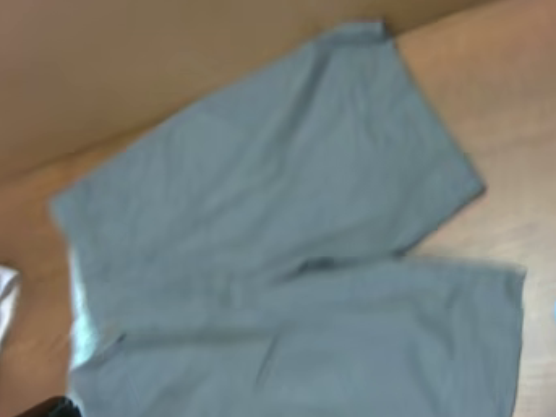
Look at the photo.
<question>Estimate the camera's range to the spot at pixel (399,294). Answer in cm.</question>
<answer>52 centimeters</answer>
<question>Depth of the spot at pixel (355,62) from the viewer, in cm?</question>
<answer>63 centimeters</answer>
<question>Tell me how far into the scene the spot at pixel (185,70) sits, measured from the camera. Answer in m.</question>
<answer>0.65 meters</answer>
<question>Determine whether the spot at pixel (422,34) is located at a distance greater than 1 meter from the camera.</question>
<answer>No</answer>
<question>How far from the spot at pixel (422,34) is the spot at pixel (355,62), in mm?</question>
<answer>82 millimeters</answer>
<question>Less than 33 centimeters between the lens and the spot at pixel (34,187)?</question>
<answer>No</answer>
